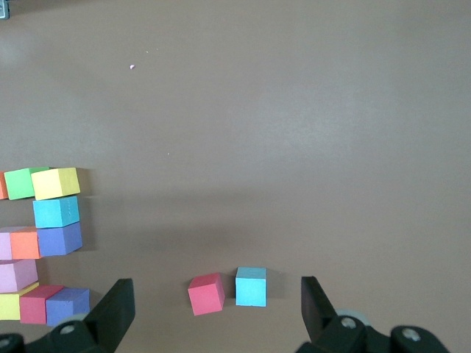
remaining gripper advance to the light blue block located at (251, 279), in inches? 15.5
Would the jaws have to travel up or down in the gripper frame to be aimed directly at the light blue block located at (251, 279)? down
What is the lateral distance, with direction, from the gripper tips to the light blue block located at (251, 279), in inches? 1.7 right
